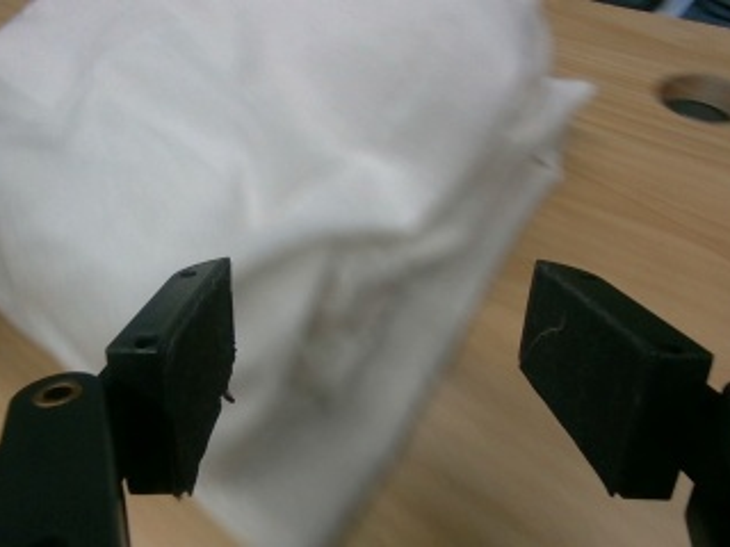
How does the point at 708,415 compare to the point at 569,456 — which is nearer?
the point at 708,415

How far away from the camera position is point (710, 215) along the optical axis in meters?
0.229

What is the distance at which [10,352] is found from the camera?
18.7cm

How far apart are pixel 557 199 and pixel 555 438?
0.385ft

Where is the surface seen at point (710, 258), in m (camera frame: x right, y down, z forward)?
(0.142, -0.006, 0.214)

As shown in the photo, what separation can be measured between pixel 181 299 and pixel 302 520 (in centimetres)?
9.9

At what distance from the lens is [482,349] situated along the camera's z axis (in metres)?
0.186

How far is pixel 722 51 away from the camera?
0.313 metres

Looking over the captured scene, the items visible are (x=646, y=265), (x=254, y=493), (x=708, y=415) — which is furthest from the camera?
(x=646, y=265)

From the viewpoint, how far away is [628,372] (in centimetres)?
7.1

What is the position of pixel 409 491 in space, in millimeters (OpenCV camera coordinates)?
(14, 68, 156)

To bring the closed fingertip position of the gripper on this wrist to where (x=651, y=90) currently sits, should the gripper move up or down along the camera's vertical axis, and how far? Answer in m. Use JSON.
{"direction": "up", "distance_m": 0.110}

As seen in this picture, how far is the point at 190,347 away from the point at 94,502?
3.1cm

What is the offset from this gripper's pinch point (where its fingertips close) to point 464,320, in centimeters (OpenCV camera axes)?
(3.7, 1.2, 8.1)

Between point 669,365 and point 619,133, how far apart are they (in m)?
0.236

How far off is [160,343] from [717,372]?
0.633 feet

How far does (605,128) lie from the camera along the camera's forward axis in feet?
0.883

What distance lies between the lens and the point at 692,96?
0.291 meters

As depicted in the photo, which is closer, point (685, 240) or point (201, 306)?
point (201, 306)

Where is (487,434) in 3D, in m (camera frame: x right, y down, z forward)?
(0.040, 0.053, 0.167)

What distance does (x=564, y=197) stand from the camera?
0.238 m

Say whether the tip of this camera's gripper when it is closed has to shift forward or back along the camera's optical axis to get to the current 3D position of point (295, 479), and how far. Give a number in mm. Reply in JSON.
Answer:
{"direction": "forward", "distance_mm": 41}

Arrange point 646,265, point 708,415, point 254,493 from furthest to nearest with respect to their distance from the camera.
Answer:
point 646,265, point 254,493, point 708,415

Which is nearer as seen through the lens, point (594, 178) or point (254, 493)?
point (254, 493)

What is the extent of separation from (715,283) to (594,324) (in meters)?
0.164

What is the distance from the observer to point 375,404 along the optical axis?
17.0 cm

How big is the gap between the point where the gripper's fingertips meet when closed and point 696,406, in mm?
63
